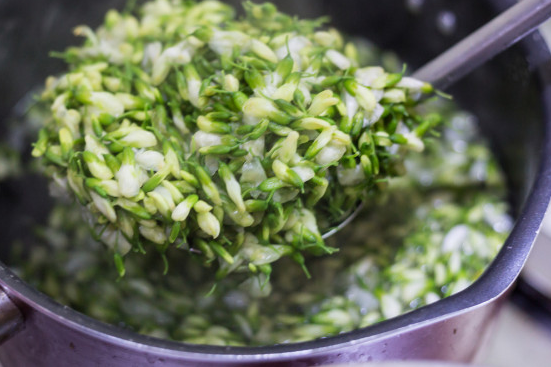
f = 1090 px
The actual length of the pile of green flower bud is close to 106 mm.
